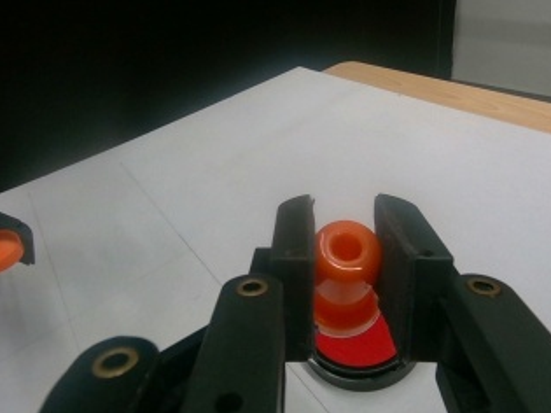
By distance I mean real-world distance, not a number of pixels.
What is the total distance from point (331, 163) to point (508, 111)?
21.6 cm

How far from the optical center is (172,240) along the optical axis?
1.029 ft

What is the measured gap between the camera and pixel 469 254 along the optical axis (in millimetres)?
234

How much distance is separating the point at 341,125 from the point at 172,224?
203 mm

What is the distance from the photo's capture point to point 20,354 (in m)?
0.257

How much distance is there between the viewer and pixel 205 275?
0.275 metres

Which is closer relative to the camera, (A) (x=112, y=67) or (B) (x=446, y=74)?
(A) (x=112, y=67)

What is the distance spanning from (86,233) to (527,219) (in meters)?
0.352

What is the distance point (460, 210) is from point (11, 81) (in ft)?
1.619

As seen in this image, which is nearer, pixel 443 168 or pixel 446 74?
pixel 443 168

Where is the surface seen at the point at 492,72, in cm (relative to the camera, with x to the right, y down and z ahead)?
(88.4, -54.6, 146.4)

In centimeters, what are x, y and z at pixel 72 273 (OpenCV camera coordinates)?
(-15.6, 5.2, 30.9)

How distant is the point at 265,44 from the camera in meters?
0.684

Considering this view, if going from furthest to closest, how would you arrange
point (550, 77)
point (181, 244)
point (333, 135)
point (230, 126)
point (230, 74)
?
point (550, 77), point (230, 74), point (230, 126), point (333, 135), point (181, 244)

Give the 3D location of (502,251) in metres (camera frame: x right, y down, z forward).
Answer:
(0.145, 0.029, 0.230)

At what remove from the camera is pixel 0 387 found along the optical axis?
0.789ft

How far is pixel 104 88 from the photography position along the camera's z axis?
51.5 centimetres

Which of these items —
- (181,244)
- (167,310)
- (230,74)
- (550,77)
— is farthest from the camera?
(550,77)

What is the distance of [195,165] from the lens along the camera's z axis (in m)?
0.402

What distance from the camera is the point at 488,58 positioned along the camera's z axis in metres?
1.446

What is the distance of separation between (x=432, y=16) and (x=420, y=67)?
0.162 meters

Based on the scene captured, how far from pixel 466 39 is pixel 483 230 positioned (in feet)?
5.056
